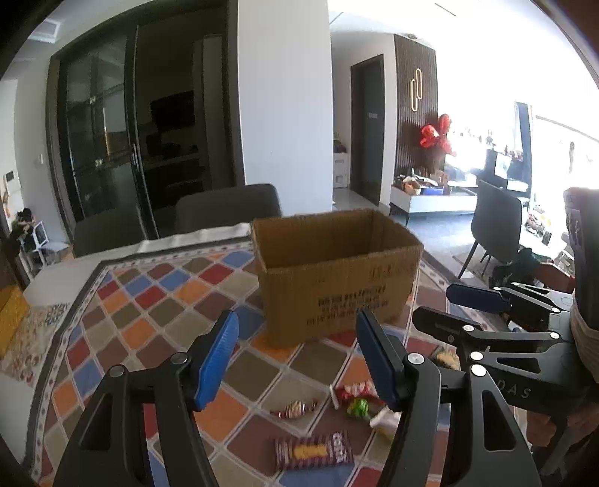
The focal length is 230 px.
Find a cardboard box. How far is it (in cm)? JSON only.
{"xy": [327, 266], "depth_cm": 26.3}
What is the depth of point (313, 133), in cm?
134.3
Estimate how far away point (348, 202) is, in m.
3.114
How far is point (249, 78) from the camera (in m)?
1.058
